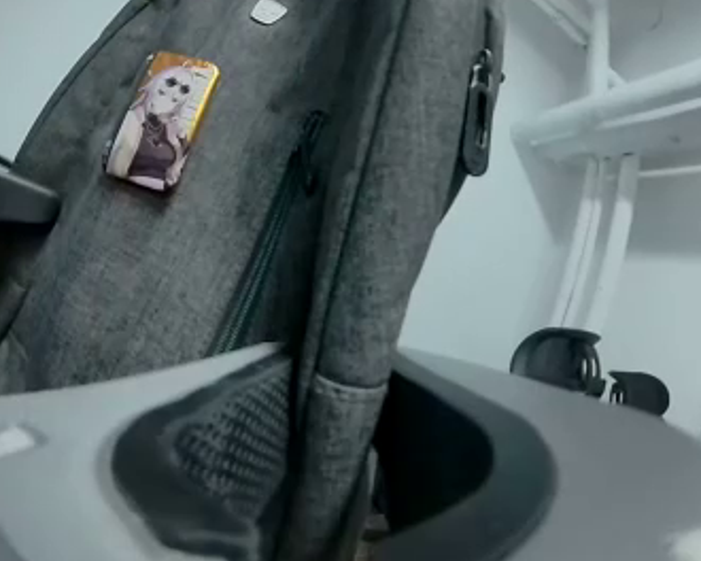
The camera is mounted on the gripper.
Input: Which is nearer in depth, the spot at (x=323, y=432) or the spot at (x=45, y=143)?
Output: The spot at (x=323, y=432).
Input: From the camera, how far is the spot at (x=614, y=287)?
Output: 1199 millimeters.
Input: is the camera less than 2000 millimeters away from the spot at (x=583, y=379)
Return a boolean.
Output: True
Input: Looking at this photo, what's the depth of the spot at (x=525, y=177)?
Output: 1584 millimeters.
